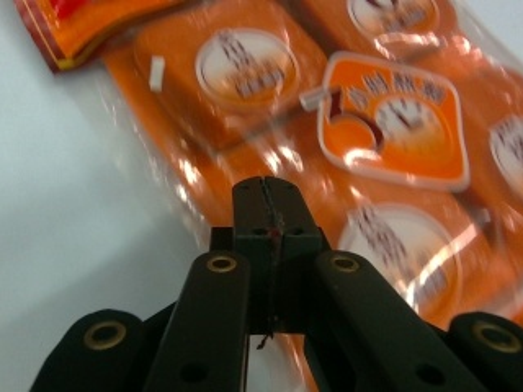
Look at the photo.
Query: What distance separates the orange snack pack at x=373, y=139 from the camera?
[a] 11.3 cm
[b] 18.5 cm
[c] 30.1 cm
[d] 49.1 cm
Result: [a] 11.3 cm
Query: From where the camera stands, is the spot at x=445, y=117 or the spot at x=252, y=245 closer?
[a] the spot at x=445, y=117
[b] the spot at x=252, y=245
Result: [b] the spot at x=252, y=245
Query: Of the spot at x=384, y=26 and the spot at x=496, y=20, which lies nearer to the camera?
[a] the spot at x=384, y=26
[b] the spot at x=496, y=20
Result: [a] the spot at x=384, y=26
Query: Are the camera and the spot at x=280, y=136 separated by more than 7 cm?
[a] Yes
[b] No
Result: [a] Yes
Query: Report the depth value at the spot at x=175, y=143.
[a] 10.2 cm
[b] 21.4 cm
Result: [a] 10.2 cm
